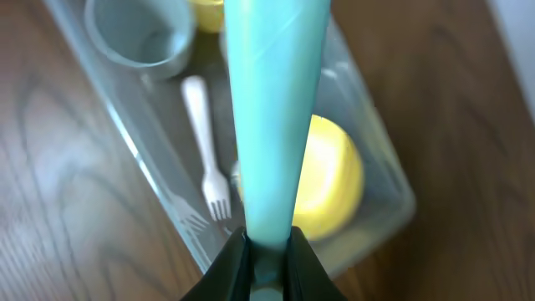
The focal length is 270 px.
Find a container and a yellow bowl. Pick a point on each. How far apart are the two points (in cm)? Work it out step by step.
Container: pixel (144, 104), depth ≈ 29.4 cm
Yellow bowl: pixel (331, 181), depth ≈ 25.7 cm
Gap in the image plane ≈ 21.0 cm
Depth gap = 29.4 - 25.7 = 3.7 cm
Total distance = sqrt(gap in the image plane^2 + depth gap^2) = sqrt(21.0^2 + 3.7^2) = 21.3 cm
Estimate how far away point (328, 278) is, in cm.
6.1
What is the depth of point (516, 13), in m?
0.346
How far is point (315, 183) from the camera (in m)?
0.256
